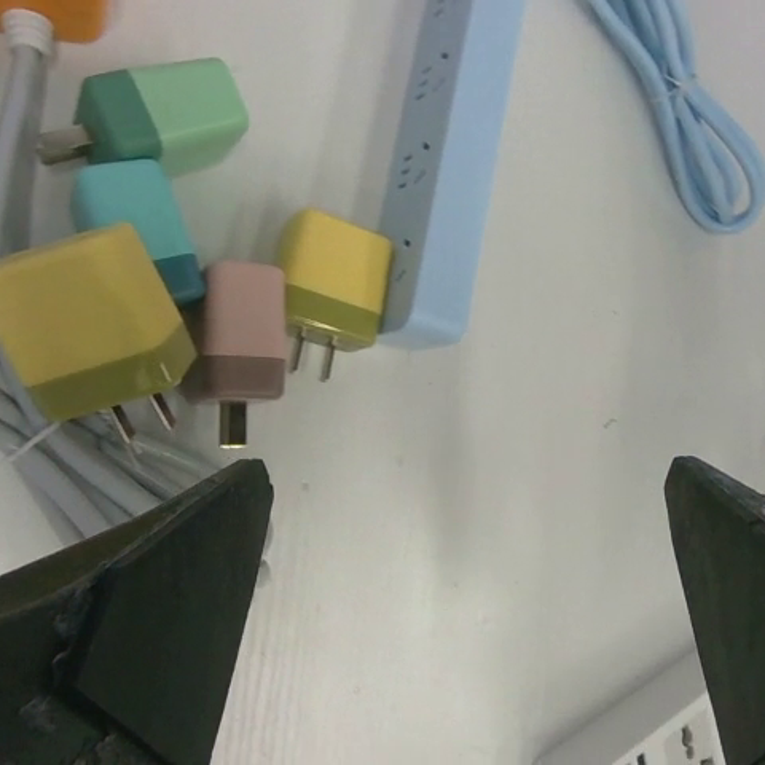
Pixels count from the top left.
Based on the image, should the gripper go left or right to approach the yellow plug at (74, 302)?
left
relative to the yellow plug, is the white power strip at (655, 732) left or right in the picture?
right
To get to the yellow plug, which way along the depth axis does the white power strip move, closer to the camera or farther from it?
closer
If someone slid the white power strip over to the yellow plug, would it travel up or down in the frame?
up
